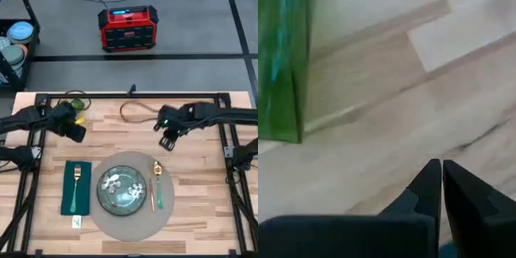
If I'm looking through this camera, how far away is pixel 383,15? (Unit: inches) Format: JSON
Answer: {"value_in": 8.8}
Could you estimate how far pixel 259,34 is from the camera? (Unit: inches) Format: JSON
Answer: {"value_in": 8.5}
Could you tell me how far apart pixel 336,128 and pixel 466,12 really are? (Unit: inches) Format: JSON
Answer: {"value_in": 6.8}
